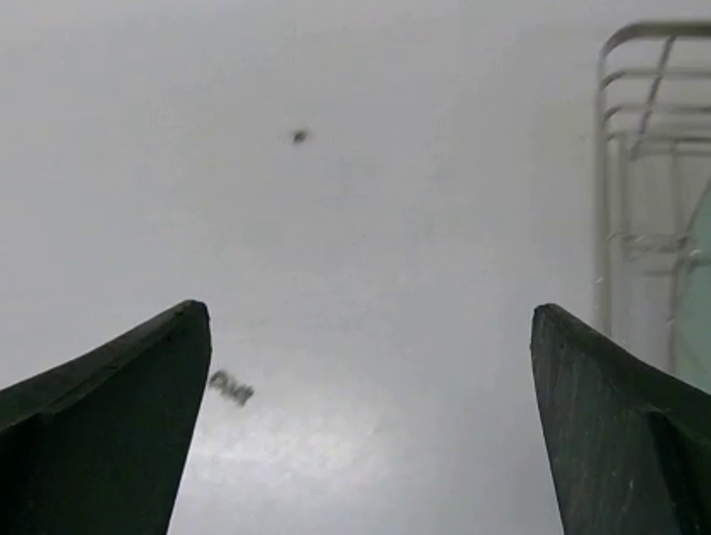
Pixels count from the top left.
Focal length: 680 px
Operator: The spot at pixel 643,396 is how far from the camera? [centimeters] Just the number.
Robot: 8.9
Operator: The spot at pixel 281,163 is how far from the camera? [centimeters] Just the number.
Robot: 44.6
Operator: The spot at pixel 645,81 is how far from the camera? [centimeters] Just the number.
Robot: 41.4
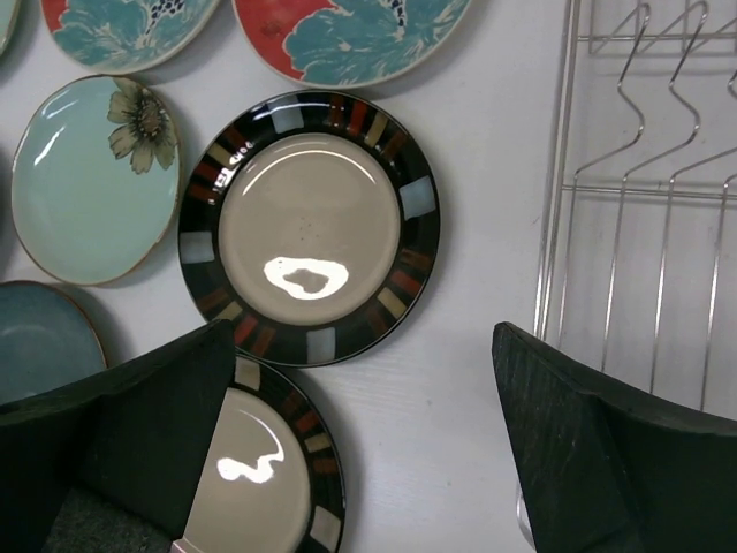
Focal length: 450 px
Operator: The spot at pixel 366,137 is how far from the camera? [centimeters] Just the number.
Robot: 35.7
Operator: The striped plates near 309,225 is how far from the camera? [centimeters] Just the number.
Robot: 38.1
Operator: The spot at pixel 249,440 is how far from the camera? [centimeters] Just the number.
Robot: 38.0
